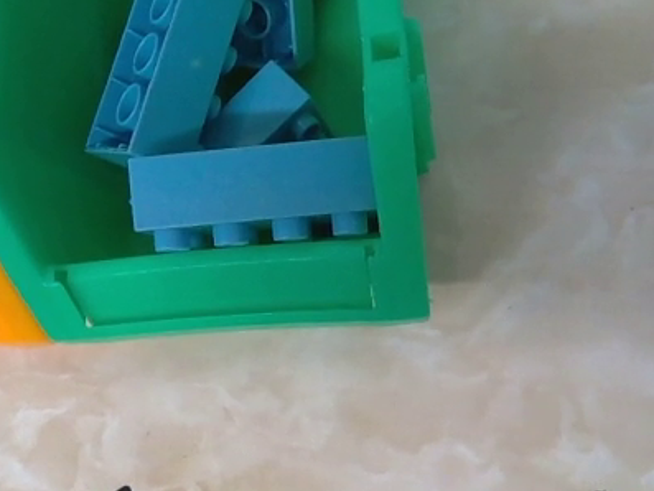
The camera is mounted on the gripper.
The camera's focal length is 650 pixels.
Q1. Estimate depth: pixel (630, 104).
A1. About 20.9 cm.

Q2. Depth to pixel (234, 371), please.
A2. About 22.3 cm.

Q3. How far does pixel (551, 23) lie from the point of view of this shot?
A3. About 22.3 cm.

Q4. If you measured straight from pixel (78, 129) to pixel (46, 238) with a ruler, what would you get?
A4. About 4.2 cm.

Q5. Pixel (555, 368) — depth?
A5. About 19.6 cm.

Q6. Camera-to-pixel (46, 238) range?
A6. About 19.5 cm.

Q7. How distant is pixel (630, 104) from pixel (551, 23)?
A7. About 3.9 cm.

